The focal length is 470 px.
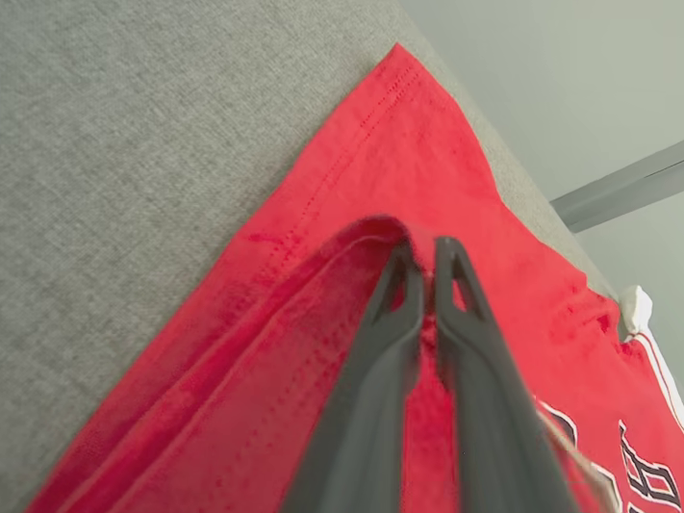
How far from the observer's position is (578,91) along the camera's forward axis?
1.823 ft

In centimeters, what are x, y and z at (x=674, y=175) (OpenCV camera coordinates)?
(45.5, -11.0, 57.5)

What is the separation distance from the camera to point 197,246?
0.439 ft

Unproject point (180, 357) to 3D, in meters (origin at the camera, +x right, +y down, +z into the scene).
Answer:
(-0.038, 0.024, 0.119)

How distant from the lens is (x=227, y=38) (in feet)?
0.55

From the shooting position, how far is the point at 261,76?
0.17 metres

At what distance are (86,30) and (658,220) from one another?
727 millimetres

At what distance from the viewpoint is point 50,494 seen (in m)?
0.10

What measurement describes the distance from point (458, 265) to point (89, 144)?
9.7 cm

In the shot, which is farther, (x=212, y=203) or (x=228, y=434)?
(x=212, y=203)

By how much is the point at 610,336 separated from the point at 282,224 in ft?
0.75

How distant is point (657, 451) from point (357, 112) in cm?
26.2

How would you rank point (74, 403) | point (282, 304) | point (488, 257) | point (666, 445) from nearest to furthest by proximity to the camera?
point (74, 403), point (282, 304), point (488, 257), point (666, 445)

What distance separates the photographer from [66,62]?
0.424 ft

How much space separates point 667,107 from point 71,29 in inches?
24.92

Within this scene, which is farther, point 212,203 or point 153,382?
point 212,203

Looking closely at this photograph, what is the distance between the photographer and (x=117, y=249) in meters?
0.12

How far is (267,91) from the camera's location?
0.562 ft

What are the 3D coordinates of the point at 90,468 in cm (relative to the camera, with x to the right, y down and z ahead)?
(-4.9, 4.2, 10.2)

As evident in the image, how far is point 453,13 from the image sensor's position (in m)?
0.56

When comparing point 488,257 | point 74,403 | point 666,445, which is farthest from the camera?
point 666,445

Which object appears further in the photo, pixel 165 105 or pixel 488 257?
pixel 488 257

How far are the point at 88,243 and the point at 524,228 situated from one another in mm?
210
